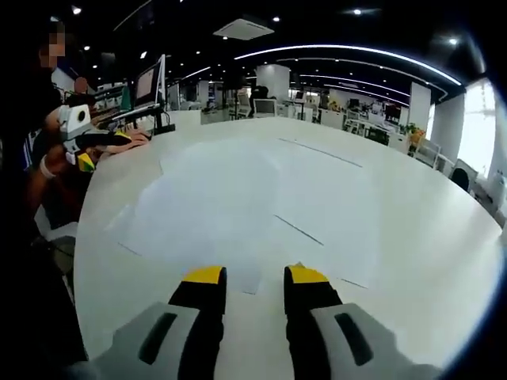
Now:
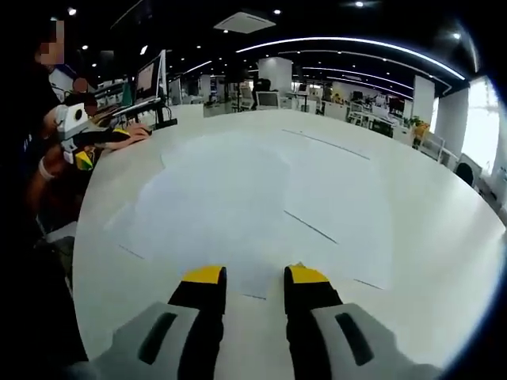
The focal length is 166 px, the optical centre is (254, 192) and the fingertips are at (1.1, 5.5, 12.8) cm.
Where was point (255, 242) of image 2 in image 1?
[249, 245]
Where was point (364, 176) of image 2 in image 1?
[355, 184]
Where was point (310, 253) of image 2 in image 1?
[302, 255]
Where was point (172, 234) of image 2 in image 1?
[170, 236]
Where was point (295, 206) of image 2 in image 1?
[286, 210]
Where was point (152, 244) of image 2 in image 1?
[152, 245]
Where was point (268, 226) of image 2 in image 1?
[260, 229]
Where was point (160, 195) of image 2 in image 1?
[159, 199]
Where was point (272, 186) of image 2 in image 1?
[265, 192]
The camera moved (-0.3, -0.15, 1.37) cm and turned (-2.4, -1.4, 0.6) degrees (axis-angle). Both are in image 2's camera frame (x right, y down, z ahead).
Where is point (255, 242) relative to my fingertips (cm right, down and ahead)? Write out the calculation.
In image 1: (249, 245)
Lens distortion: small
With the camera's turn undone = (249, 245) rotated by (2.4, 1.4, -0.6) degrees = (254, 237)
Parallax in y = 237 − 242 = -5 px, too small to triangulate
Depth ≈ 15.1 cm
Right of the camera ≈ 0.0 cm
Down from the camera ≈ 4.7 cm
Offset = (right, down, depth) − fingertips = (0.0, 4.7, 15.1) − (1.1, 5.5, 12.8) = (-1.1, -0.8, 2.3) cm
Between the fingers? no
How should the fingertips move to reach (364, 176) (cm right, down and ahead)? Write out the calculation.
In image 1: (355, 184)
Lens distortion: too large to triangulate
Depth ≈ 26.4 cm
Right of the camera ≈ 20.6 cm
Down from the camera ≈ -3.0 cm
Offset = (right, down, depth) − fingertips = (20.6, -3.0, 26.4) − (1.1, 5.5, 12.8) = (19.5, -8.5, 13.6) cm
Between the fingers? no
